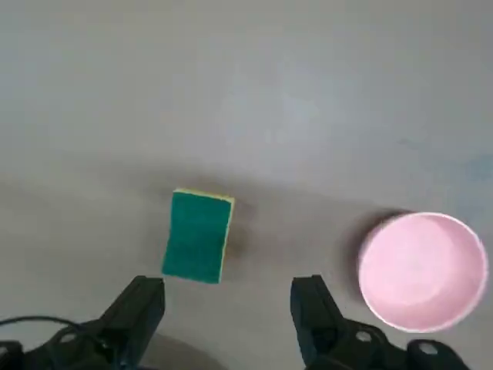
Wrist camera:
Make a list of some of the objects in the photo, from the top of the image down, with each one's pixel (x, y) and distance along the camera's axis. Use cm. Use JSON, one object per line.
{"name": "green sponge", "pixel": [199, 223], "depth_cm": 34.2}
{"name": "pink bowl", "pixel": [418, 272], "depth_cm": 35.6}

